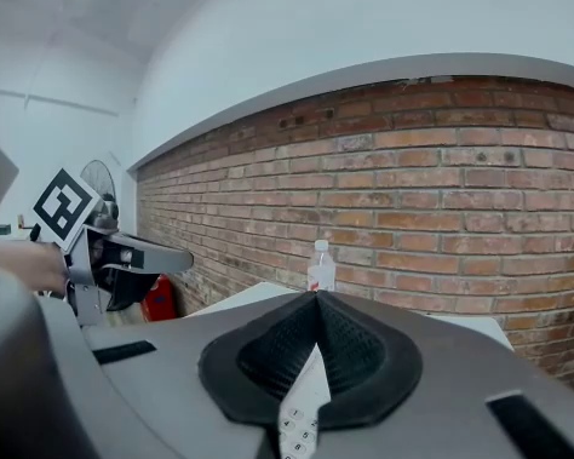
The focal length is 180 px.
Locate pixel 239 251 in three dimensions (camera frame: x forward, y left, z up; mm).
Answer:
(852, 220, -102)

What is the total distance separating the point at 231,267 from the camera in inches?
35.45

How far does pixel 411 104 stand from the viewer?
0.375 meters

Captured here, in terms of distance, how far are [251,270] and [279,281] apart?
0.156 m

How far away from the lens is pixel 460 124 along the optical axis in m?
0.307

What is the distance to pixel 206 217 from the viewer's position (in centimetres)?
99.6

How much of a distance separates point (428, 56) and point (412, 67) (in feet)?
0.182

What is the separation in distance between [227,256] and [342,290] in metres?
0.584

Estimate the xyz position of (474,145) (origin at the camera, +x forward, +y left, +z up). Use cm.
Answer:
(29.8, -48.7, 20.6)

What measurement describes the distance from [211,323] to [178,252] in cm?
15.3

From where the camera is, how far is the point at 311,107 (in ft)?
1.842

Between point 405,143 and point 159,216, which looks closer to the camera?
point 405,143

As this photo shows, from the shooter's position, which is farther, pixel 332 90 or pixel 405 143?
pixel 332 90

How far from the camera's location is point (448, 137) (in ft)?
1.099

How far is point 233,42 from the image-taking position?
0.561 meters

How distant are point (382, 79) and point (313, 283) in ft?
1.940

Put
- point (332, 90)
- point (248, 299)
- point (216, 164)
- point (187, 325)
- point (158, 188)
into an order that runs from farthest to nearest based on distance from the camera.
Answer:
point (158, 188) → point (216, 164) → point (248, 299) → point (332, 90) → point (187, 325)

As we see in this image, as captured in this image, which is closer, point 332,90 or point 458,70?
point 458,70

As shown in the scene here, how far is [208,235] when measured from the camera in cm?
99.5

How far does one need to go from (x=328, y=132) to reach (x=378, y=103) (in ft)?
0.611

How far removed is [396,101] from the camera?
0.397 metres

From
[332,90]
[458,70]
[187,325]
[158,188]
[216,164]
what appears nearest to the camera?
[187,325]

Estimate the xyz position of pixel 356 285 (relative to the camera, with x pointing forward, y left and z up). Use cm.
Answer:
(54.7, -21.4, -18.1)
